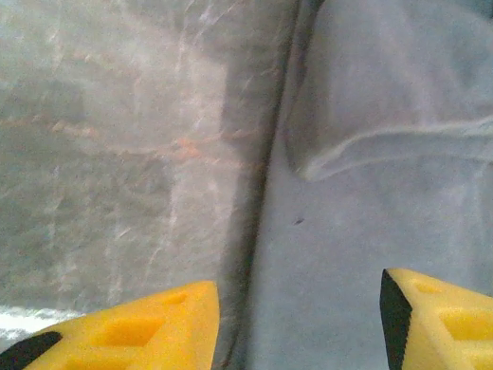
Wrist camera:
1. Should the end effector go left or right so it's aligned with the grey fabric at (445, 54)?
With respect to the fingers, the grey fabric at (445, 54) is located on the right.
2. Along the approach axis only, how far from the fingertips to the grey fabric at (445, 54) (cm)?
Looking down the gripper's axis, the fingertips are behind the grey fabric at (445, 54) by 10.3 cm.
3. Along the gripper frame's vertical axis, how far is the grey fabric at (445, 54) from where the gripper points (cm)?
To bring the jaws onto the grey fabric at (445, 54) vertically in the wrist view, the gripper should travel 3.8 cm up.
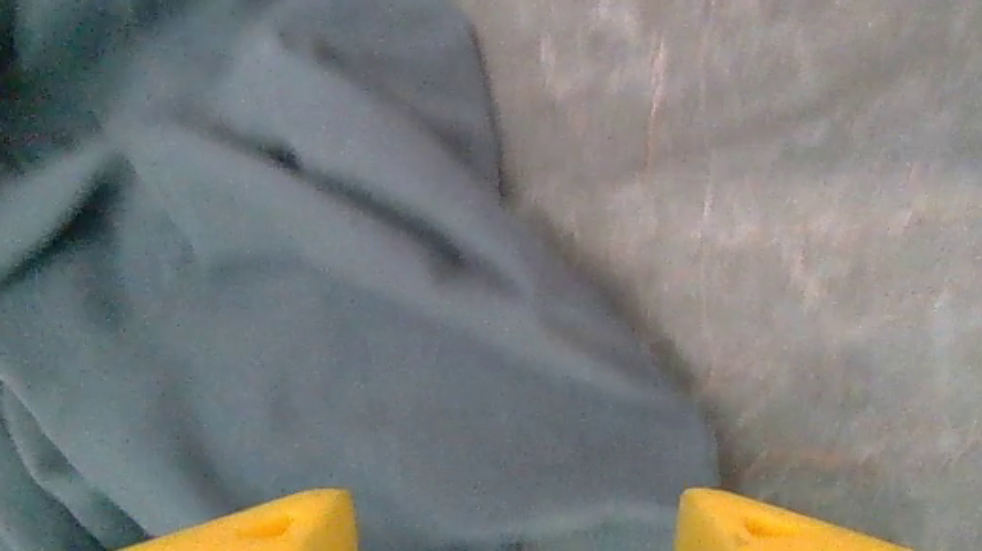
4. Should the end effector go left or right so it's aligned with the grey fabric at (223, 272)?
With respect to the fingers, the grey fabric at (223, 272) is located on the left.
5. Along the approach axis only, how far from the fingertips to the grey fabric at (223, 272) (cm)?
Looking down the gripper's axis, the fingertips are behind the grey fabric at (223, 272) by 12.0 cm.
